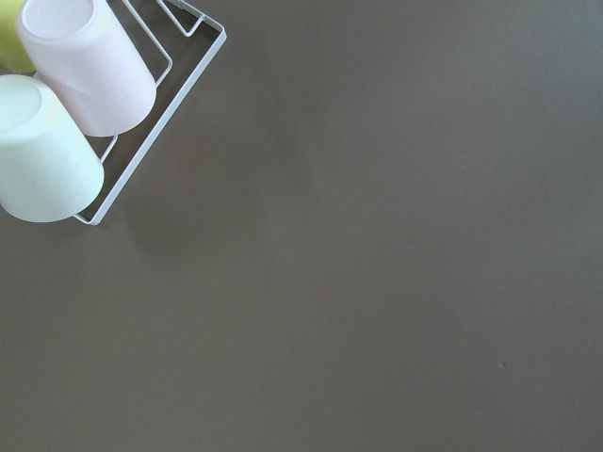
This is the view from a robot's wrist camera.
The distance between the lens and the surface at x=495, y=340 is 13.9 in.
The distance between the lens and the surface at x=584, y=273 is 14.2 in.
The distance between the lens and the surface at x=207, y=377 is 13.7 in.
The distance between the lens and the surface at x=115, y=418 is 13.4 in.
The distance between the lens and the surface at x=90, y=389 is 13.5 in.
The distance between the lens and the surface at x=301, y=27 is 15.9 in.
